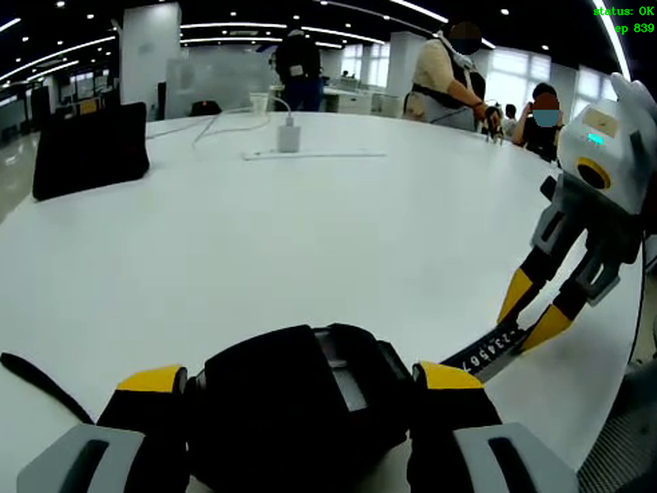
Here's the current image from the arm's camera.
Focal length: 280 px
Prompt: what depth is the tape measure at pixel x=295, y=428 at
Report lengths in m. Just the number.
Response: 0.067

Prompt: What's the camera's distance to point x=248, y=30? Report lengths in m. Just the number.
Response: 4.685

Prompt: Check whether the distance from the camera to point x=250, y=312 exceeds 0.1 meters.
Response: yep

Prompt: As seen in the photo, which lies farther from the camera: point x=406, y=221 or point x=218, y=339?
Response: point x=406, y=221

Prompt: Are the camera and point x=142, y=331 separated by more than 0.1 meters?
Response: yep

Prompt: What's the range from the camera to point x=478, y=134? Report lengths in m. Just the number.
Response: 1.416

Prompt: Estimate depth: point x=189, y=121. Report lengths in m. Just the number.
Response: 0.819

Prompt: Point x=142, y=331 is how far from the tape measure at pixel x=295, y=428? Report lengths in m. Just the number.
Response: 0.155

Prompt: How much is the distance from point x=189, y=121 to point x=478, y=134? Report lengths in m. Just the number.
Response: 1.507

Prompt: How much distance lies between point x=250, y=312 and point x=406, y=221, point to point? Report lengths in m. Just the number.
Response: 0.229

